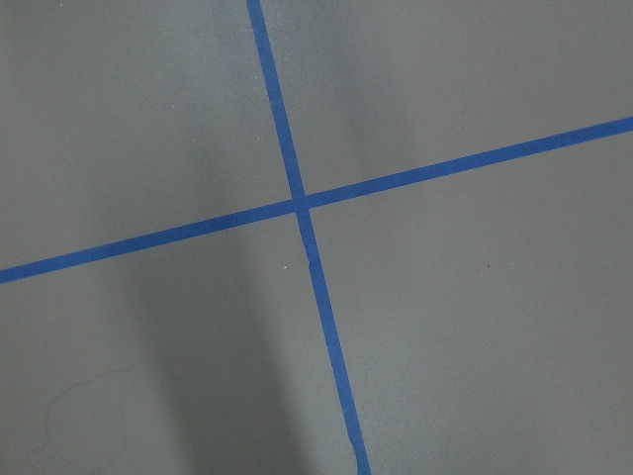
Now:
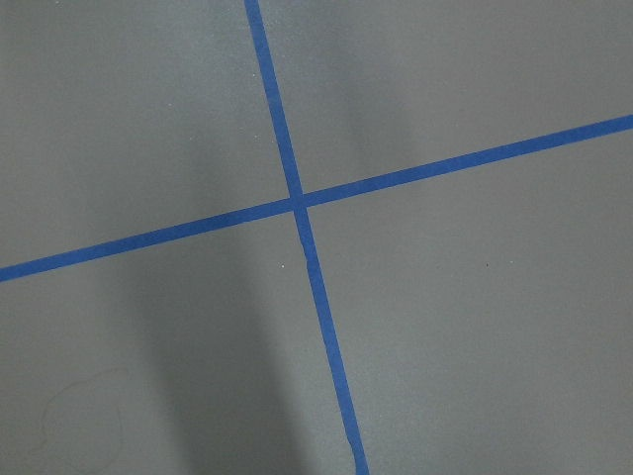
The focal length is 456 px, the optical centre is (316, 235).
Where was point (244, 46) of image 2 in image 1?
[247, 48]
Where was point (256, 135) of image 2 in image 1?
[259, 136]
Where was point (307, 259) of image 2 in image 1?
[309, 260]
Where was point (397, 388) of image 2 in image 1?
[398, 389]
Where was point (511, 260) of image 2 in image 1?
[513, 262]
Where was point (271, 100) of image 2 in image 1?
[273, 102]
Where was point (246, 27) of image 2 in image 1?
[249, 29]
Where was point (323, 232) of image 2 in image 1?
[326, 233]
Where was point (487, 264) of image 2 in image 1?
[488, 265]
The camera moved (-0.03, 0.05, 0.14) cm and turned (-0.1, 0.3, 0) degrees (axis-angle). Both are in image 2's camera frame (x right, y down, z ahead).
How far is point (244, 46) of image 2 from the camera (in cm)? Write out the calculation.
Match in image 1: (247, 48)
Lens distortion: small
Corrected for the turn = (247, 48) rotated by (0.1, -0.3, 0) degrees = (245, 47)
Parallax in x = 245 - 244 = 1 px, too small to triangulate
Depth by eye ~ 33.6 cm
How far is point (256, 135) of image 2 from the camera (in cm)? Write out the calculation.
Match in image 1: (259, 136)
Lens distortion: small
Corrected for the turn = (259, 136) rotated by (0.1, -0.3, 0) degrees = (257, 135)
Parallax in x = 257 - 256 = 1 px, too small to triangulate
Depth by eye ~ 33.8 cm
